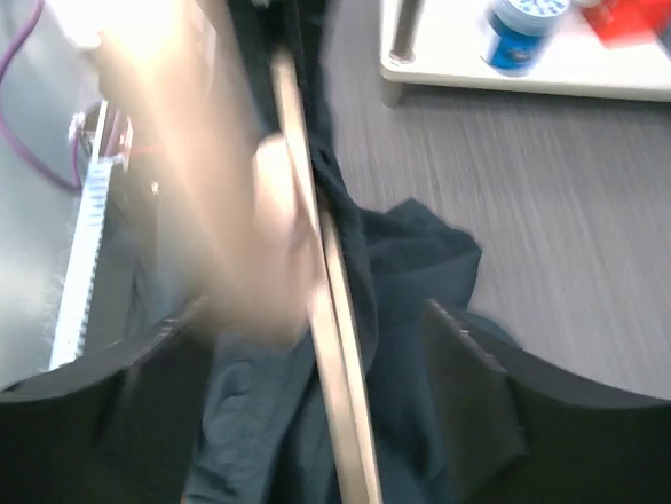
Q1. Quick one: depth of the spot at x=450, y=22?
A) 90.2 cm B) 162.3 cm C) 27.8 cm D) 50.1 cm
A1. D)

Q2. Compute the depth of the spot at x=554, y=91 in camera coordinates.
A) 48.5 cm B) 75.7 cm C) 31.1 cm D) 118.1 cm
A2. A)

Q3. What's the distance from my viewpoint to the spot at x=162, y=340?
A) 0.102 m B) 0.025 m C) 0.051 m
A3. A)

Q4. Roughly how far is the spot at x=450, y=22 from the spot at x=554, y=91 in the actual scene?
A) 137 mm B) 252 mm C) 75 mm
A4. A)

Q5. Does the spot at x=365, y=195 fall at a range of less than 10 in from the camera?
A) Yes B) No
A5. B)

